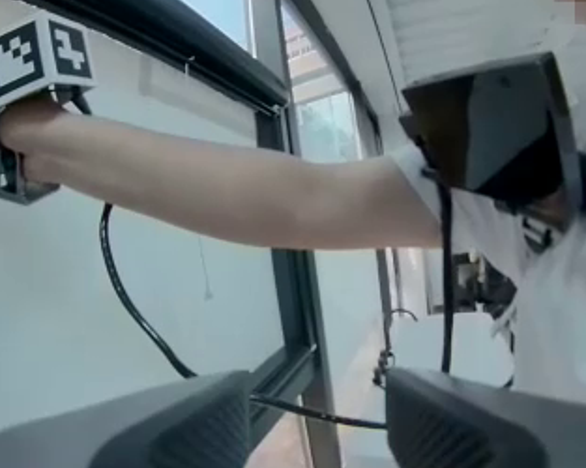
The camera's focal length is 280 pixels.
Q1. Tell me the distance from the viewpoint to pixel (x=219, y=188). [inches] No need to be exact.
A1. I'd estimate 9 inches.

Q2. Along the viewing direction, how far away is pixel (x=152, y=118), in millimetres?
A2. The depth is 440 millimetres.

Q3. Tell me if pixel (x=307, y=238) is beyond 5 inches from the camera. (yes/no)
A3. yes

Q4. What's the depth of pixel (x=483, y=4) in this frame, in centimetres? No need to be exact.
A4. Roughly 129 centimetres.

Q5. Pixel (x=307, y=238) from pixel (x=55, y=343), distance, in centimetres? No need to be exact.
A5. It's about 33 centimetres.

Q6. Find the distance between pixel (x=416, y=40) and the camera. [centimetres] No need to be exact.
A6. 171 centimetres from the camera.

